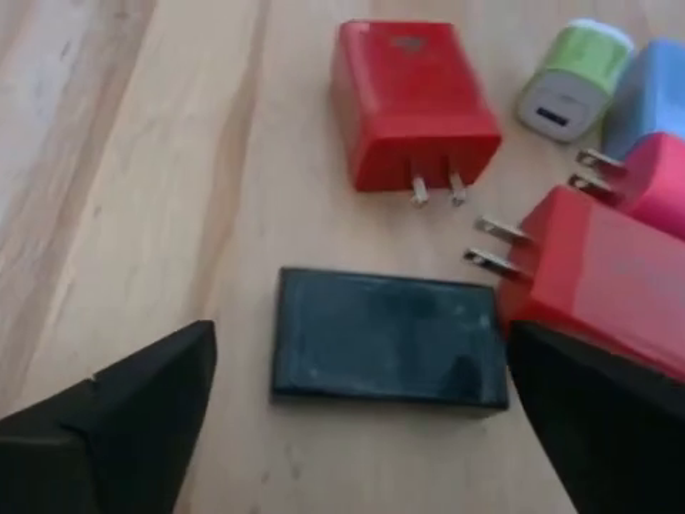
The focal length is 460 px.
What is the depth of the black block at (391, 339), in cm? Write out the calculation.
Real size ≈ 3.2 cm
Opposite edges: (389, 401), (395, 277)
Size in pixels = √((395 − 389)² + (401 − 277)²) = 124 px
Distance from the camera = focal length × real size / size in pixels = 460 × 3.2 / 124 = 11.9 cm
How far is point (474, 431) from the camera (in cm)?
12.5
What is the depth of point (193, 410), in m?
0.09
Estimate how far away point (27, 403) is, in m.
0.11
